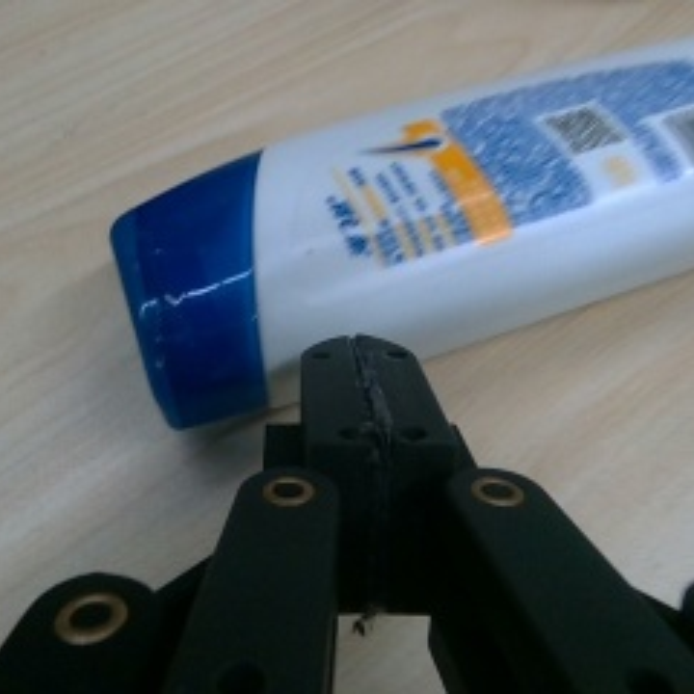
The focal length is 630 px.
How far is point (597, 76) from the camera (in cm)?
13.7
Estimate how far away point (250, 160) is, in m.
0.126
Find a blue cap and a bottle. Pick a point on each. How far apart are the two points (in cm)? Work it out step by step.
Blue cap: pixel (195, 293), depth ≈ 11.4 cm
Bottle: pixel (536, 186), depth ≈ 12.2 cm
Gap in the image plane ≈ 6.8 cm
Depth gap = 12.2 - 11.4 = 0.8 cm
Total distance = sqrt(gap in the image plane^2 + depth gap^2) = sqrt(6.8^2 + 0.8^2) = 6.8 cm
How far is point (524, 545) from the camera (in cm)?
6.2
